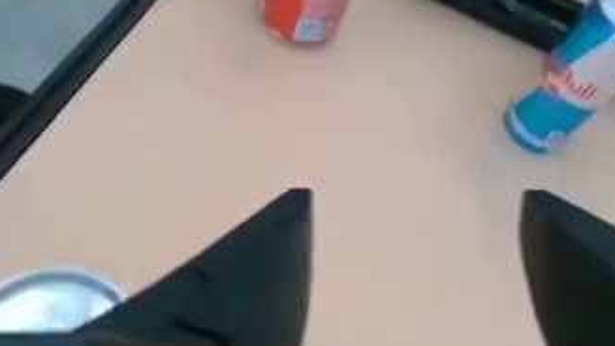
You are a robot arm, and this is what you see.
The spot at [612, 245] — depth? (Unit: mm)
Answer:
Around 79 millimetres.
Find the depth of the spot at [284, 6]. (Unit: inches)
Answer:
Roughly 17.3 inches.
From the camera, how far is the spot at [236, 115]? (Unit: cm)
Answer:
Around 42.3 centimetres.
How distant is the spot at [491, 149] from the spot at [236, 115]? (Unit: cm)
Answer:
It comes to 19.4 centimetres.
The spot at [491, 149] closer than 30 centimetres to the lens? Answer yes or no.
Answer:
no
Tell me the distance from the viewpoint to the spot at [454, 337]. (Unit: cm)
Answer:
37.5 centimetres, roughly.
